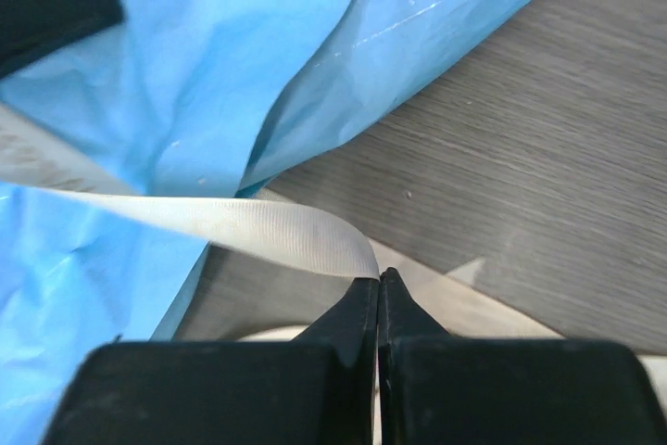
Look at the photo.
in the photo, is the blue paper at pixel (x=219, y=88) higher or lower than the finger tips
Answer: higher
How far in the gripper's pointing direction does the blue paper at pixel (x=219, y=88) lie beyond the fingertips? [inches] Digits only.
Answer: 1.8
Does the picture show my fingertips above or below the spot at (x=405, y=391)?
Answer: above
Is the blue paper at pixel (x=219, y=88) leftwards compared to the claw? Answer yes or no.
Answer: yes
